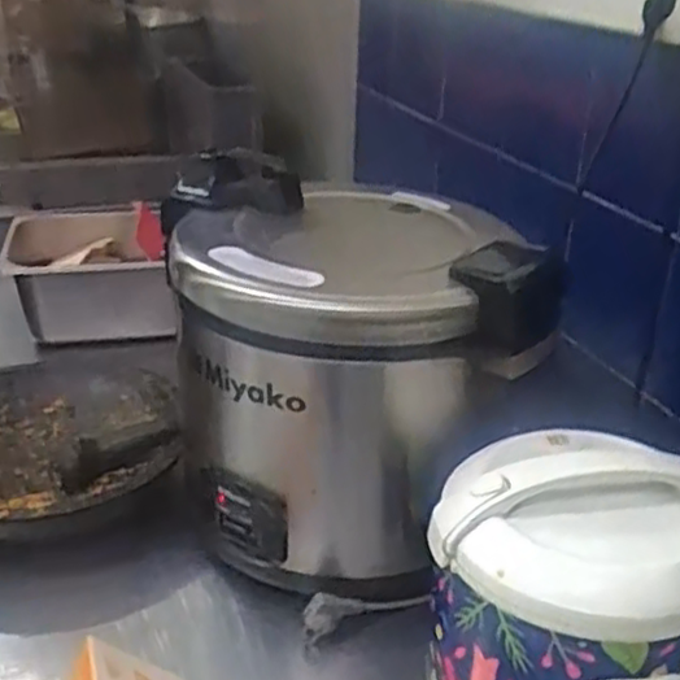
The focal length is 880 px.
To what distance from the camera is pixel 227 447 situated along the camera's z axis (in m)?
0.938

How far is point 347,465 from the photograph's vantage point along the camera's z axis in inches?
34.47

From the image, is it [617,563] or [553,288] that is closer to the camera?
[617,563]

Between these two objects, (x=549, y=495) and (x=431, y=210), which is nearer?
(x=549, y=495)

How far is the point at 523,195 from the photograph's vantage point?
5.024 ft

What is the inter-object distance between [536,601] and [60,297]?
1132mm

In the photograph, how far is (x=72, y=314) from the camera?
5.134 feet

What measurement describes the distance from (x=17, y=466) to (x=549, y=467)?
2.289ft

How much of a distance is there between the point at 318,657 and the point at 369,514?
0.165m

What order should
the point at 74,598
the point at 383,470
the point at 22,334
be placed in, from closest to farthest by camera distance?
the point at 383,470 < the point at 74,598 < the point at 22,334

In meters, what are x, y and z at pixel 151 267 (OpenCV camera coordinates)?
(-0.312, -0.119, 1.480)

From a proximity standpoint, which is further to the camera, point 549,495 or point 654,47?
point 654,47

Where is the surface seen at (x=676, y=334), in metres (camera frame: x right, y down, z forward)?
(0.411, -0.007, 1.063)

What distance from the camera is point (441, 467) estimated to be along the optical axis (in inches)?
34.82

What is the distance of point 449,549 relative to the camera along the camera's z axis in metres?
0.717

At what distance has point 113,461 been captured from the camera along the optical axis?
1.105m

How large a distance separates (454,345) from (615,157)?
38.4cm

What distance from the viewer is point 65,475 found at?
110.7 cm

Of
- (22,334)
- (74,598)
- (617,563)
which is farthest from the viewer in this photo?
(22,334)

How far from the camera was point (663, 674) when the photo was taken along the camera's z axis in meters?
0.660

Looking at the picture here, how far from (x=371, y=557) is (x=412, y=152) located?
3.213ft

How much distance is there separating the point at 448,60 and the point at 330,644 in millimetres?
1005

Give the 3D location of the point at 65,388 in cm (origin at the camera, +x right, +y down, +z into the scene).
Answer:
(-37.4, 6.7, 121.6)
